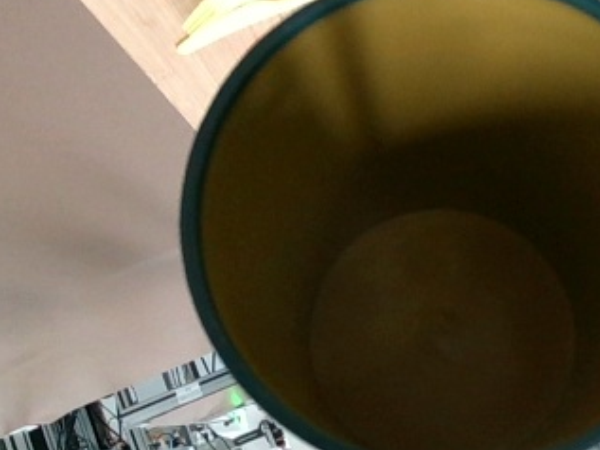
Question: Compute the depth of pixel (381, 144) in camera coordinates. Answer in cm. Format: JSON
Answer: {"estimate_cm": 15.7}

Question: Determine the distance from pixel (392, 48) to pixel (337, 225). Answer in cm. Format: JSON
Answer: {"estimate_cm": 5.4}

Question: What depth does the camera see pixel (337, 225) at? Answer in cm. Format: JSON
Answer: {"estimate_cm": 17.5}

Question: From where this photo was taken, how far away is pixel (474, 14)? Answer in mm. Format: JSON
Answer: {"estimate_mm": 124}

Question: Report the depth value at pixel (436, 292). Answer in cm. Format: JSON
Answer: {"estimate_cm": 18.5}

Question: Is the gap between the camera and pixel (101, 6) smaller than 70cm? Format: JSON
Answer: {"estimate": true}

